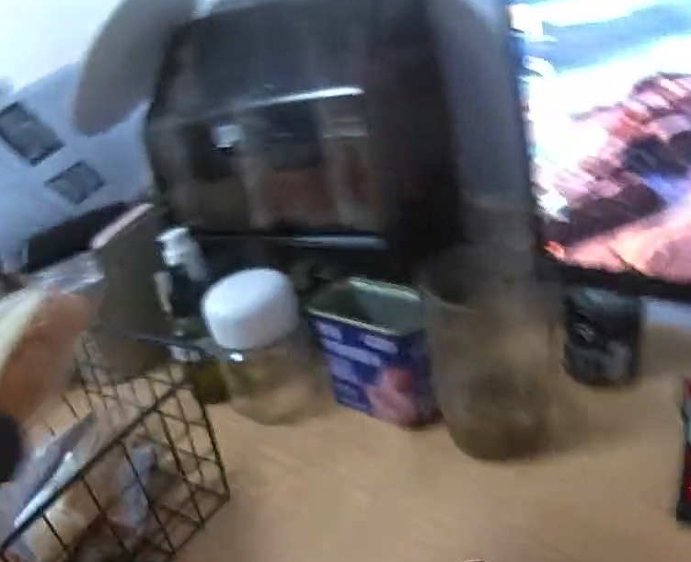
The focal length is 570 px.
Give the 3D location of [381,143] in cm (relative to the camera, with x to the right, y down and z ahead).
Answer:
(2.6, -10.1, 40.6)

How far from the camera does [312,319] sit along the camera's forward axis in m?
0.416

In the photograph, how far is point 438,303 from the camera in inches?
12.31

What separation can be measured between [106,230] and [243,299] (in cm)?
20.5

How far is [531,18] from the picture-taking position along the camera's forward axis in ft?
0.944

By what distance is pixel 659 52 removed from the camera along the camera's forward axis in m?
0.255

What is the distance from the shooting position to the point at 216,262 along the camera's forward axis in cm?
53.0

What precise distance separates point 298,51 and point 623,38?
0.854 ft

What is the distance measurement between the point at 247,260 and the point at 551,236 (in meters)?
0.277

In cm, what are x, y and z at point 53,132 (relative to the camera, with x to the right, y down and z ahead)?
(-33.5, -19.4, 59.8)

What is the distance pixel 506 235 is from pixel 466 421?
0.190 metres

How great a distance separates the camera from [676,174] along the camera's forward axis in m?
0.281

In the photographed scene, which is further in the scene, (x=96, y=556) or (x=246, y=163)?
(x=246, y=163)

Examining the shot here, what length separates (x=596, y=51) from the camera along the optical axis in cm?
27.6

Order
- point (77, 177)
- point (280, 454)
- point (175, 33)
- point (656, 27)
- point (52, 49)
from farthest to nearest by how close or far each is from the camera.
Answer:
1. point (52, 49)
2. point (77, 177)
3. point (175, 33)
4. point (280, 454)
5. point (656, 27)

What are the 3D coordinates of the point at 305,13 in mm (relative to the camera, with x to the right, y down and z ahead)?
(-29, -231, 446)

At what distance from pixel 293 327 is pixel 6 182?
0.359m

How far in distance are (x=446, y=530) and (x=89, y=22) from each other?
763mm

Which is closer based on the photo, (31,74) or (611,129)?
(611,129)

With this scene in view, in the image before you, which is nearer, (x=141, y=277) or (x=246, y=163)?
(x=246, y=163)

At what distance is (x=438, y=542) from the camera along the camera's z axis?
30.2 cm

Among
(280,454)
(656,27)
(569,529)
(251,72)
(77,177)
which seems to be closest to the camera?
(656,27)

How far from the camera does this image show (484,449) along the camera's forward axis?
0.349 metres
